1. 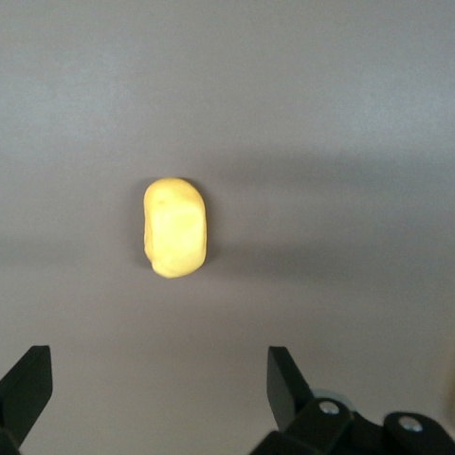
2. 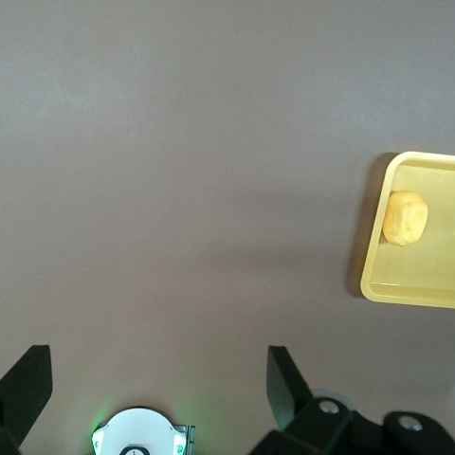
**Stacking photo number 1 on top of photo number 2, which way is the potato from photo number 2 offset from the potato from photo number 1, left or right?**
right

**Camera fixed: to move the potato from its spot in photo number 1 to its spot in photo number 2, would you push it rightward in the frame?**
yes

